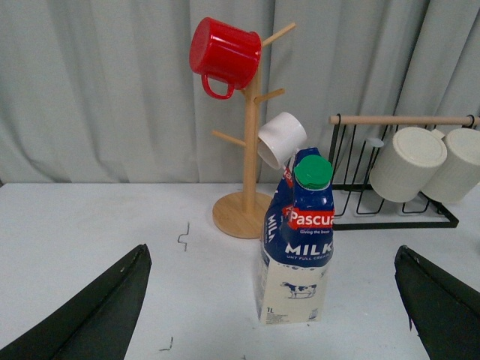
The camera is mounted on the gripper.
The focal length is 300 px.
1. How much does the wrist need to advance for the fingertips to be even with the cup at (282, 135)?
about 35.9 cm
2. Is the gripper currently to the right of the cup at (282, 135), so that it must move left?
nope
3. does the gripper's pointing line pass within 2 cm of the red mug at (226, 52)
nope
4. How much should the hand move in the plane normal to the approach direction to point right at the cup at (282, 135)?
5.6 cm right; 9.5 cm down
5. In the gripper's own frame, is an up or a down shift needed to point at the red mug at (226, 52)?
up
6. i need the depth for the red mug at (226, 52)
about 35.3 cm
